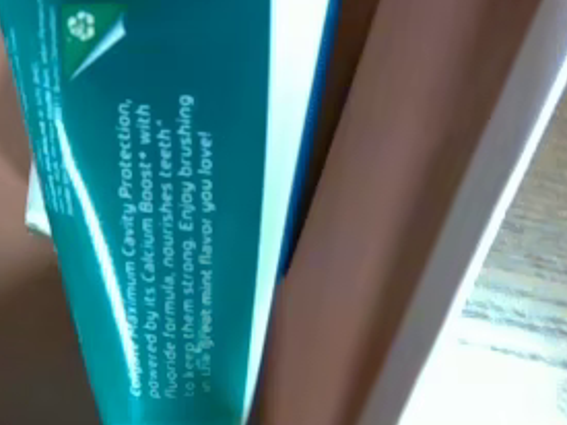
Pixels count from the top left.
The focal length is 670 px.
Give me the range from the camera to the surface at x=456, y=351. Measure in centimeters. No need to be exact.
around 23 centimeters
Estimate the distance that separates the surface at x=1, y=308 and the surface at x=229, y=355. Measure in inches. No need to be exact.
around 6 inches
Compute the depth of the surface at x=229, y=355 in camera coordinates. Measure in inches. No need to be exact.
around 3 inches
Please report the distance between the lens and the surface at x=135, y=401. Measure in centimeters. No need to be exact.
around 7 centimeters
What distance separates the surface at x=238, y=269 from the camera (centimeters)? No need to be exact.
around 7 centimeters
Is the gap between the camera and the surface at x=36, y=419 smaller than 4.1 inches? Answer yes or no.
no
